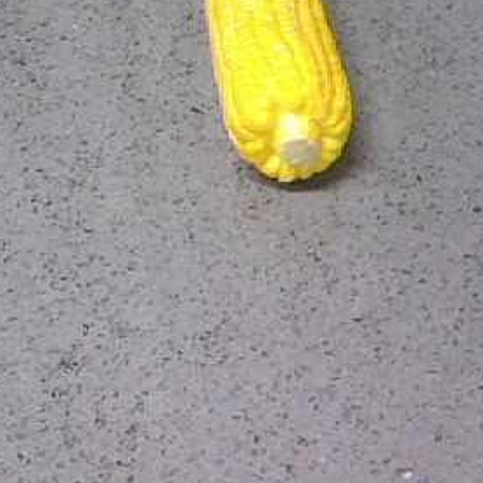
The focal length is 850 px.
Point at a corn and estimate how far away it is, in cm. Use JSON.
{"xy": [279, 73], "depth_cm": 31.9}
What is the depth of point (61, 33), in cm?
39.9
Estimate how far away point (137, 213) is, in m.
0.339
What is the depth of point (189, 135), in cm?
36.3
